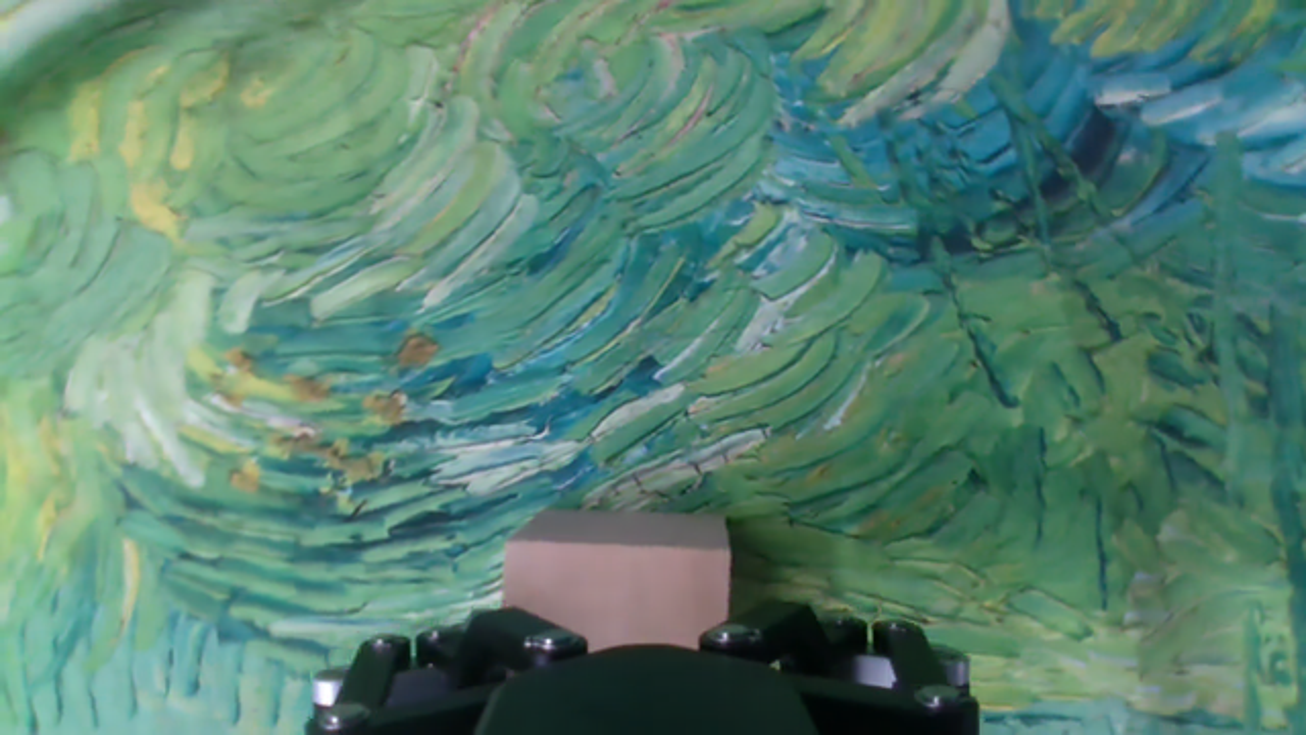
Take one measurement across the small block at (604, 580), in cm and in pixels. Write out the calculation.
Actual span ~ 5.7 cm
Endpoints: (505, 580), (729, 580)
Span in the image = 729 - 505 = 224 px
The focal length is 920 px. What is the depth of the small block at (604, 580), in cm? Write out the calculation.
Distance = focal length * actual span / span in the image = 920 * 5.7 / 224 = 23.4 cm
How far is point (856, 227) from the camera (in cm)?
28.7
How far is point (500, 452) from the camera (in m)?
0.292
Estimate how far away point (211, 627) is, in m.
0.297
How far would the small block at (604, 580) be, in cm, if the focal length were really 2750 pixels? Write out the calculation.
Distance = focal length * actual span / span in the image = 2750 * 5.7 / 224 = 70.0 cm
